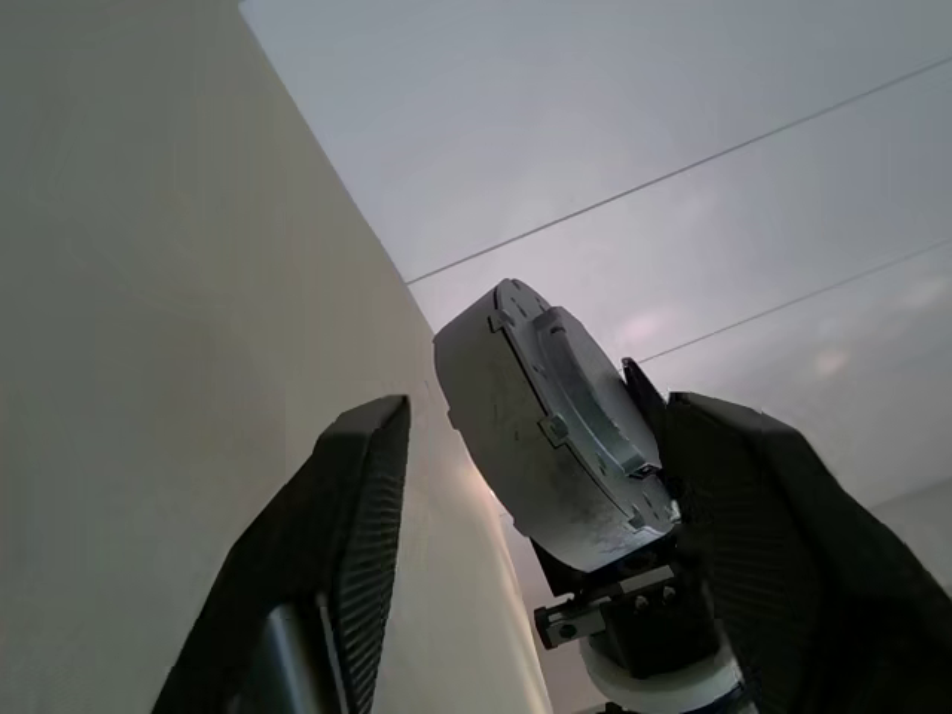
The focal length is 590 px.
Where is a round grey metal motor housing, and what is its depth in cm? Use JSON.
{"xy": [560, 442], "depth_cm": 10.9}
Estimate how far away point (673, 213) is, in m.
0.771
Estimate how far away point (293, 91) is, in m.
0.594
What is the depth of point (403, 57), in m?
0.591
